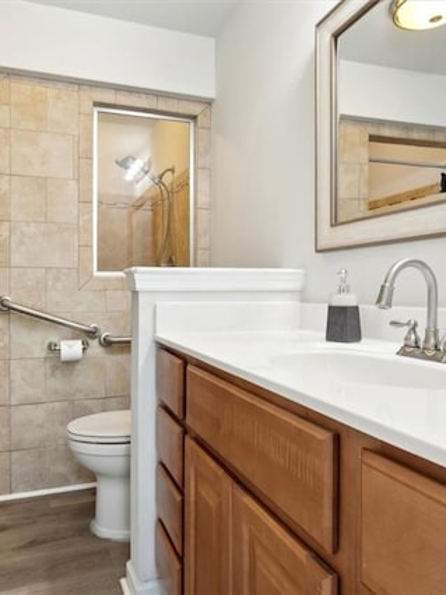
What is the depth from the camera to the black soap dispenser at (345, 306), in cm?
116.6
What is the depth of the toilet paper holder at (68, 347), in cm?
214.8
